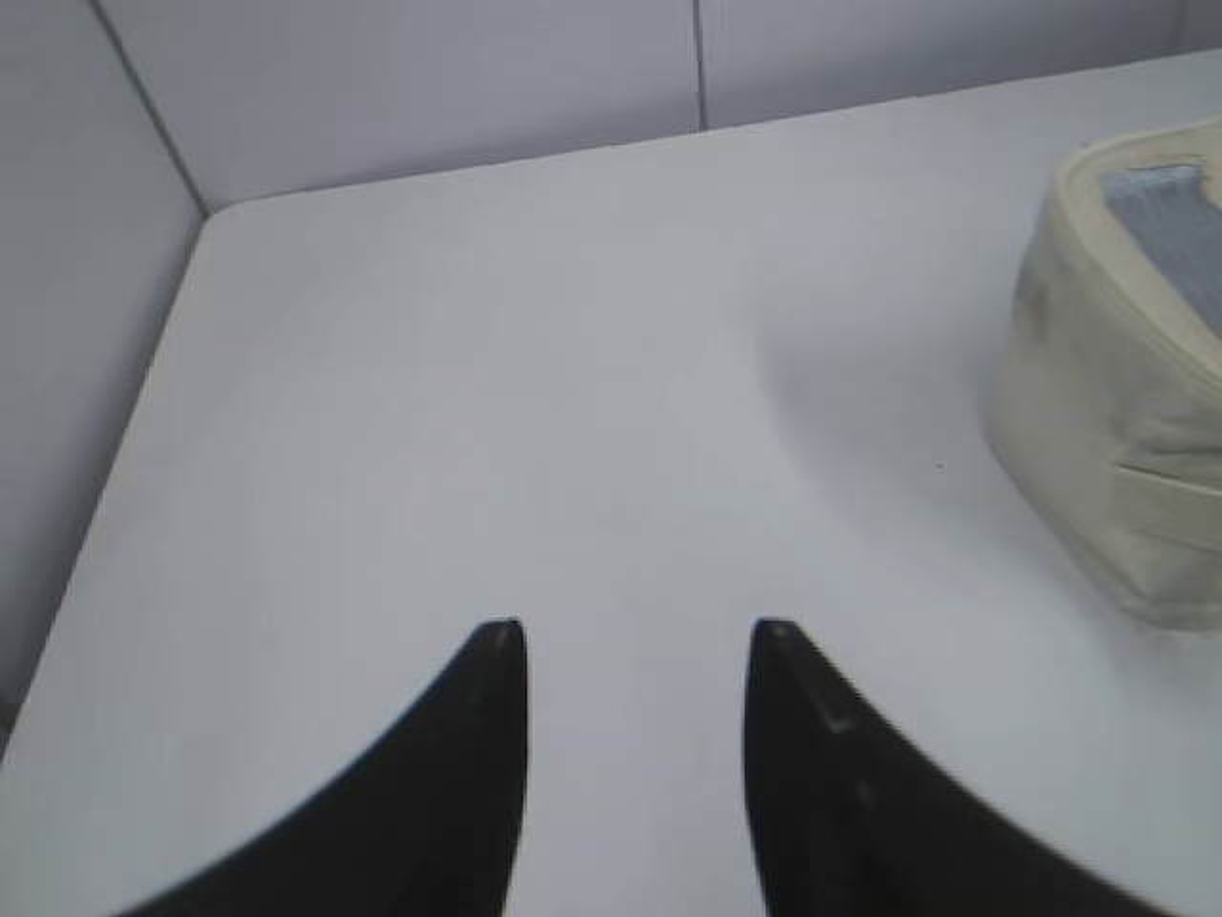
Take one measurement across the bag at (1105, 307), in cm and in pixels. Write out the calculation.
Real size ≈ 18.1 cm
Edge pixels: (1105, 144), (1105, 585)
Size in the image = 585 - 144 = 441 px
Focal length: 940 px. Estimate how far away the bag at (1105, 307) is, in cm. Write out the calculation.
Distance = focal length · real size / size in the image = 940 · 18.1 / 441 = 38.6 cm
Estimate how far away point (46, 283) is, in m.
0.552
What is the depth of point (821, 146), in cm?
67.7
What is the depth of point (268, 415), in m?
0.555
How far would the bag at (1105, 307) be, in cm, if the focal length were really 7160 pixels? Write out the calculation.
Distance = focal length · real size / size in the image = 7160 · 18.1 / 441 = 293.9 cm
